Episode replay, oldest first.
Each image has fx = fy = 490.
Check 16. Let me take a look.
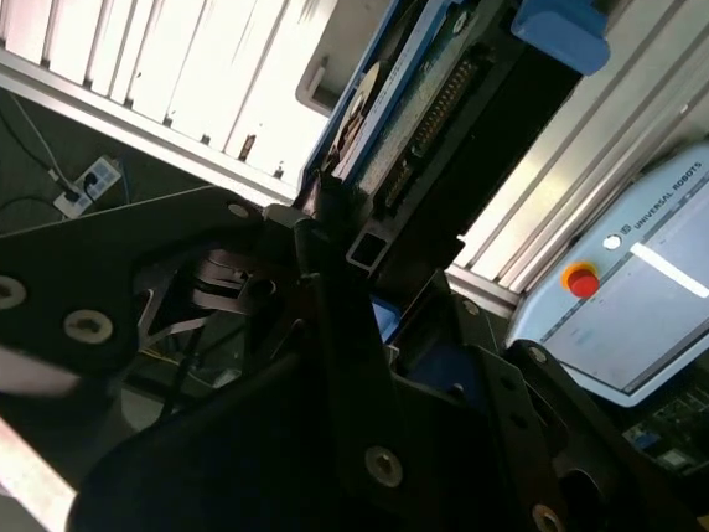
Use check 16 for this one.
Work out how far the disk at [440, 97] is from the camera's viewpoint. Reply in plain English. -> About 10.9 cm from the camera.
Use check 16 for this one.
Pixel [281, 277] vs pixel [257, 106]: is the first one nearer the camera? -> Yes.
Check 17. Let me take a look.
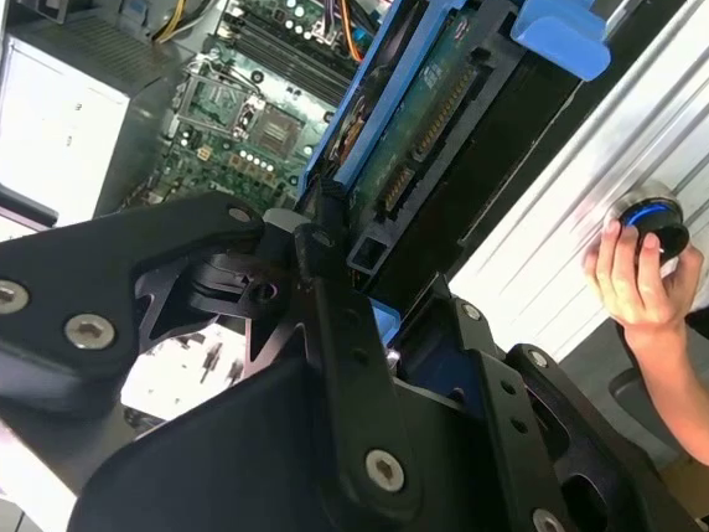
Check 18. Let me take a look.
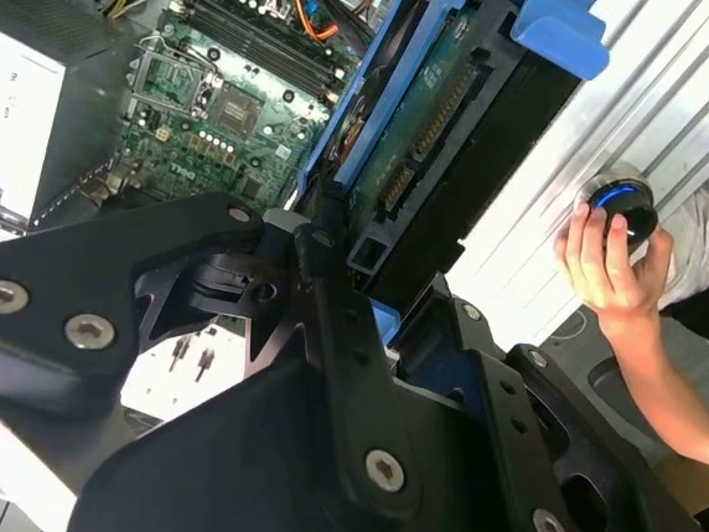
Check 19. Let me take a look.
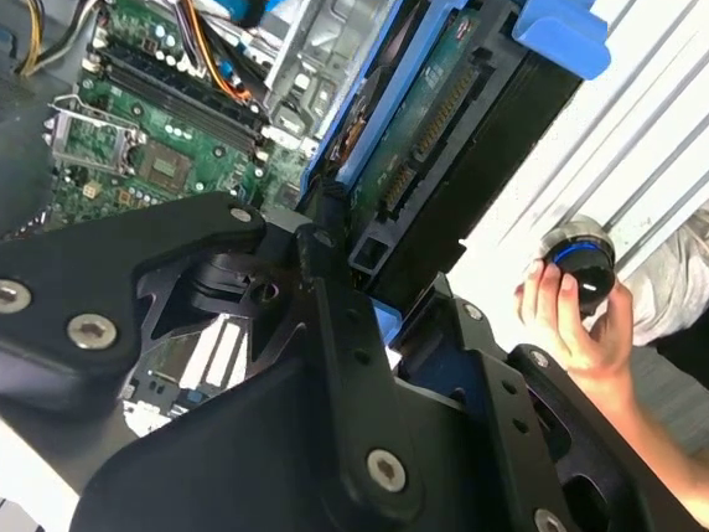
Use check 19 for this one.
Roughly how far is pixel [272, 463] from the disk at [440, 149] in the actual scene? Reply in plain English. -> Close to 7.3 cm.
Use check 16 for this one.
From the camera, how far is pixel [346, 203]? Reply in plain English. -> The camera is 14.2 cm from pixel [346, 203].
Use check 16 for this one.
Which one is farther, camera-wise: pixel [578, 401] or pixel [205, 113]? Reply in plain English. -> Pixel [205, 113].
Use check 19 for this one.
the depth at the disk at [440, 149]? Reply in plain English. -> The disk at [440, 149] sits about 10.8 cm away.
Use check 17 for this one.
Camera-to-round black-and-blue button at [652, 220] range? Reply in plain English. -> The camera is 48.6 cm from the round black-and-blue button at [652, 220].
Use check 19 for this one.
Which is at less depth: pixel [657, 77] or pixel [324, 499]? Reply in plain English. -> Going with pixel [324, 499].
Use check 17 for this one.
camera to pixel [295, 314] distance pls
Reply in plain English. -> 9.5 cm.
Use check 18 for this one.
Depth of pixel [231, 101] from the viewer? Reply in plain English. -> Somewhere near 45.1 cm.
